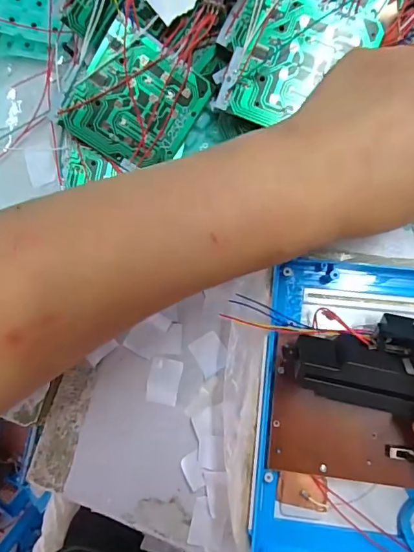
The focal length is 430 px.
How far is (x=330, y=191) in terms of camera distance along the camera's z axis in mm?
167

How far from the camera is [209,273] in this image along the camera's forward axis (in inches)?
6.39

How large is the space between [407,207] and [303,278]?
7.6 centimetres

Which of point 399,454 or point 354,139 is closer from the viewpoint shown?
point 354,139

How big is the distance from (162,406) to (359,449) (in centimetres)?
12.0

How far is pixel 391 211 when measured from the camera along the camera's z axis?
0.18m

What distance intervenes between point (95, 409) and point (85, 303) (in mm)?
147

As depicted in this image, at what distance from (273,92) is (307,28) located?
37mm

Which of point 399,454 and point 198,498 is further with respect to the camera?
point 198,498

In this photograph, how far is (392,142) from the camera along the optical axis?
0.553 feet

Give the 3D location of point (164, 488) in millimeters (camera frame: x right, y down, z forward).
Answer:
(-27, 135, 270)

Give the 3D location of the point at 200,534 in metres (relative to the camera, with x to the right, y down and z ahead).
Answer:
(-0.004, 0.159, 0.263)

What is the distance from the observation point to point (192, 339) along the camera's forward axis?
27.5 cm

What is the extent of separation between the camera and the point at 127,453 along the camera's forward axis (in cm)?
27.4

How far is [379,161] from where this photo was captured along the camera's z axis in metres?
0.17

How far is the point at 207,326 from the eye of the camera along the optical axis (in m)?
0.27

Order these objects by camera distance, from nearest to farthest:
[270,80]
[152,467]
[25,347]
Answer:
1. [25,347]
2. [270,80]
3. [152,467]

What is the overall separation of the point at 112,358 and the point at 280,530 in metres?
0.14

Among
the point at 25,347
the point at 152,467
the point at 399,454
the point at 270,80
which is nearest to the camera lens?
the point at 25,347

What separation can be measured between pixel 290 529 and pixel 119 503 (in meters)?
0.11

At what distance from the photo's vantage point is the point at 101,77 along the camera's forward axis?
9.77 inches

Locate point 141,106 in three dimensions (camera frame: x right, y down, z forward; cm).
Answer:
(-3.9, -10.3, 25.7)

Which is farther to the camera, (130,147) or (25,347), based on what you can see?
(130,147)
